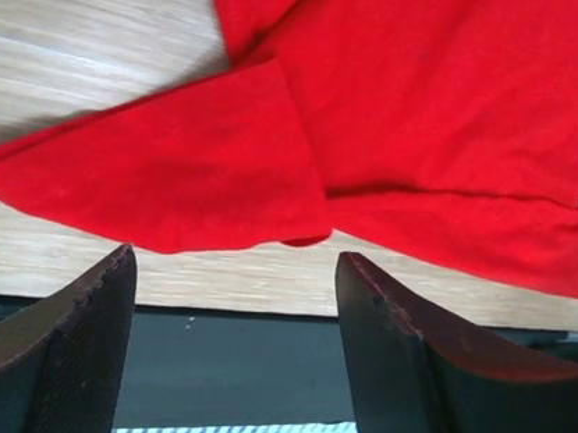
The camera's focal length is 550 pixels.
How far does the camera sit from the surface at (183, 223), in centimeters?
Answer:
25.9 centimeters
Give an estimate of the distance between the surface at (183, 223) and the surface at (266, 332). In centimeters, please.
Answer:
13.8 centimeters
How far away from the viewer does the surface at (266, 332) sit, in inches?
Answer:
14.6 inches
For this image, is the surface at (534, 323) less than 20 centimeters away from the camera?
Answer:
no
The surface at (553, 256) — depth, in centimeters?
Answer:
41.8 centimeters
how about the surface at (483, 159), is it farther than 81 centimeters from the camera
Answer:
no
